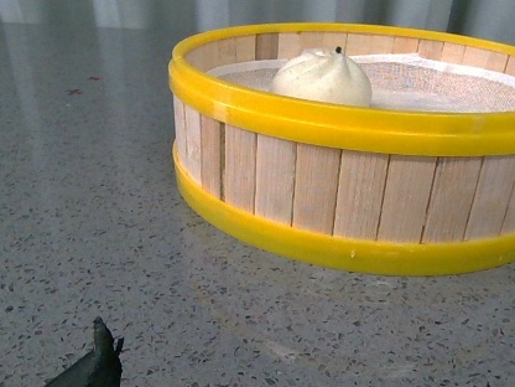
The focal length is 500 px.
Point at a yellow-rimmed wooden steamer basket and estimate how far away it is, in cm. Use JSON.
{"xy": [336, 186], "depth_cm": 19.4}
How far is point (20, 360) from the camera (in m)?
0.160
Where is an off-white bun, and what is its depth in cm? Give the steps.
Pixel: (322, 75)
Endpoints: (280, 68), (367, 79)
Apparent span = √((367 − 280)² + (79 − 68)²) = 88 px
Physical span ≈ 4.9 cm
Depth = focal length × physical span ÷ apparent span = 500 × 4.9 ÷ 88 = 27.8 cm
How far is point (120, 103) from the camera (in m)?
0.405
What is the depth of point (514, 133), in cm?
18.4
